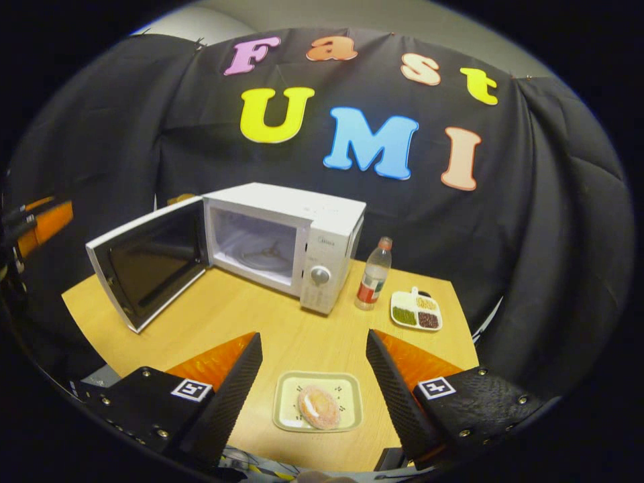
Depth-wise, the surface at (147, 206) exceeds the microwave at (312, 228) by 335mm.
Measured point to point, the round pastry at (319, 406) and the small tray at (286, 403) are 66mm apart.
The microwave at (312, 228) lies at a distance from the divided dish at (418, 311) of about 393mm.
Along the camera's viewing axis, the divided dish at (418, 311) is 527mm out.
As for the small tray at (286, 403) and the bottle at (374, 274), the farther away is the bottle.
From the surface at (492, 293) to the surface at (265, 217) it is 1064mm.
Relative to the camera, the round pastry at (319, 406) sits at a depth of 247mm.
